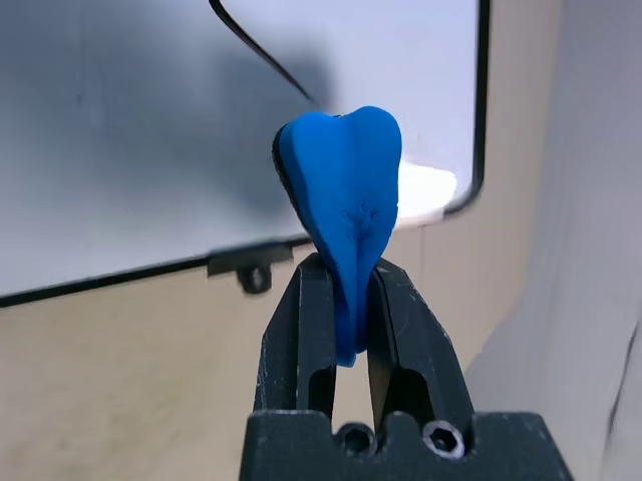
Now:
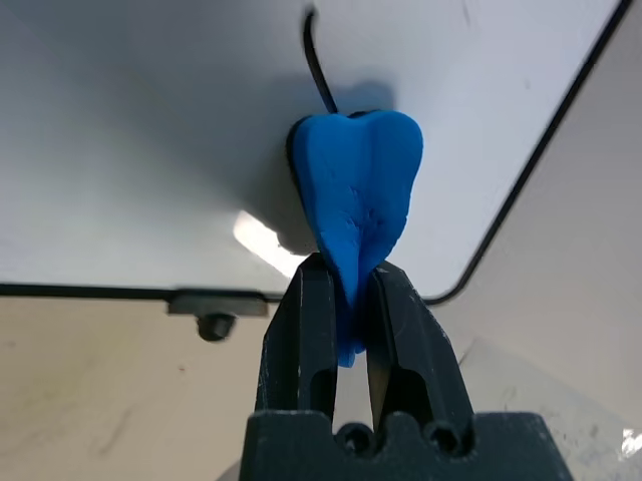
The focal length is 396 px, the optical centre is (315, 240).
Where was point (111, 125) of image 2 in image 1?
[128, 137]
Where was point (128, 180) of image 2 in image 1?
[153, 174]
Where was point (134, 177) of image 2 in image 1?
[156, 171]
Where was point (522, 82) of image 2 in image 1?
out of view
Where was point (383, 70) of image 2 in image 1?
[302, 22]
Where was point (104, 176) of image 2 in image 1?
[136, 176]
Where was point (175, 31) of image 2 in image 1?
[143, 57]
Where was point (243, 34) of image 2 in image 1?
[187, 40]
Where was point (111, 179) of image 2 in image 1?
[142, 177]
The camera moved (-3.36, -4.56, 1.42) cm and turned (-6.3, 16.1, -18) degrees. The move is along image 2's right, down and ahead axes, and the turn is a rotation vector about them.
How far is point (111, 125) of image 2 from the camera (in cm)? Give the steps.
Same point in image 1: (128, 137)
Lens distortion: small
Corrected for the turn = (128, 137) rotated by (6.3, -16.1, 18) degrees = (17, -23)
Parallax in y = -23 - 125 = -148 px
Pixels from centre = -23 - 240 = -263 px
Depth = (focal length · move down - pixels from centre · move ahead) / parallax = (396 · (-4.56) - (-263) · 1.42) / (-148) = (-1805.76 - (-373.46)) / (-148) = -1432.3 / (-148) = 9.7 cm
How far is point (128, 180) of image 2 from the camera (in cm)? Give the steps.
Same point in image 1: (153, 174)
Lens distortion: small
Corrected for the turn = (153, 174) rotated by (6.3, -16.1, 18) degrees = (39, 36)
Parallax in y = 36 - 180 = -144 px
Pixels from centre = 36 - 240 = -204 px
Depth = (focal length · move down - pixels from centre · move ahead) / parallax = (396 · (-4.56) - (-204) · 1.42) / (-144) = (-1805.76 - (-289.68)) / (-144) = -1516.08 / (-144) = 10.5 cm
